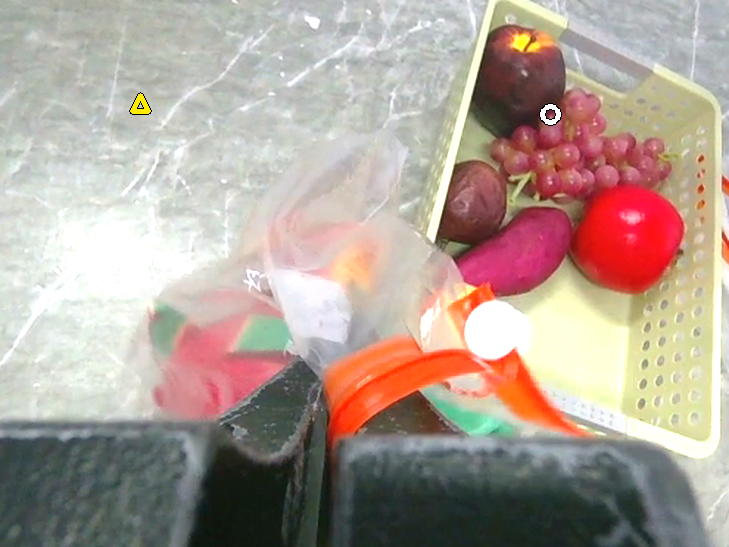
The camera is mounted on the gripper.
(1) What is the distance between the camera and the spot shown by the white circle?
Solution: 41.7 cm
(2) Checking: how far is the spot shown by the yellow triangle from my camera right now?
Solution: 40.2 cm
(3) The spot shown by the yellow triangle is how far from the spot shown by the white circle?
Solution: 29.3 cm
